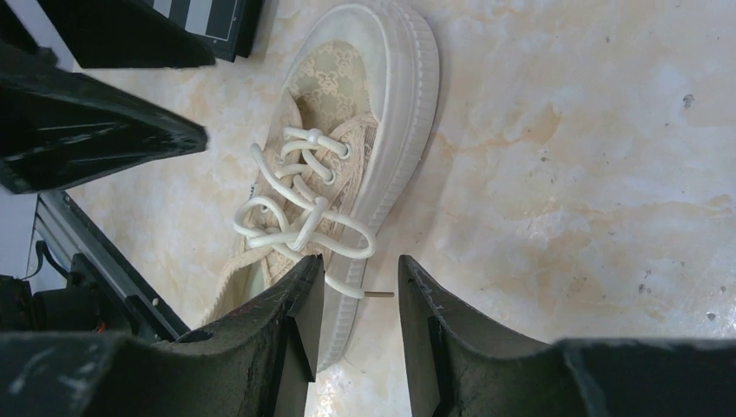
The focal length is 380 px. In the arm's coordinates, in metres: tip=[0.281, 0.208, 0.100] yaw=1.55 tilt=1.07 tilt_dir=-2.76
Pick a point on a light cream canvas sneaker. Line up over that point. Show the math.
Light cream canvas sneaker: pixel (338, 155)
Spot straight below the gripper: (446, 254)
Error right in the picture ≈ -0.040 m
Error up in the picture ≈ 0.054 m
Picture right, in the arm's axes = (cos(yaw), sin(yaw)) = (cos(1.55), sin(1.55)) = (0.021, 1.000)
Picture up, in the arm's axes = (-sin(yaw), cos(yaw)) = (-1.000, 0.021)
Move = error right × picture right + error up × picture up = -0.040 × (0.021, 1.000) + 0.054 × (-1.000, 0.021) = (-0.055, -0.039) m
Goal = tip + move = (0.281, 0.208) + (-0.055, -0.039) = (0.226, 0.169) m
Length of the move = √((-0.055)² + (-0.039)²) = 0.067 m
Lined up before the move (within 0.02 m)? 0.067 ≥ 0.02, so no
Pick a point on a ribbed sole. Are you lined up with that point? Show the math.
Ribbed sole: pixel (425, 56)
Spot straight below the gripper: (446, 254)
Error right in the picture ≈ 0.002 m
Error up in the picture ≈ 0.109 m
Picture right, in the arm's axes = (cos(yaw), sin(yaw)) = (cos(1.55), sin(1.55)) = (0.021, 1.000)
Picture up, in the arm's axes = (-sin(yaw), cos(yaw)) = (-1.000, 0.021)
Move = error right × picture right + error up × picture up = 0.002 × (0.021, 1.000) + 0.109 × (-1.000, 0.021) = (-0.109, 0.004) m
Goal = tip + move = (0.281, 0.208) + (-0.109, 0.004) = (0.172, 0.212) m
Length of the move = √((-0.109)² + 0.004²) = 0.109 m
Lined up (within 0.02 m)? 0.109 ≥ 0.02, so no
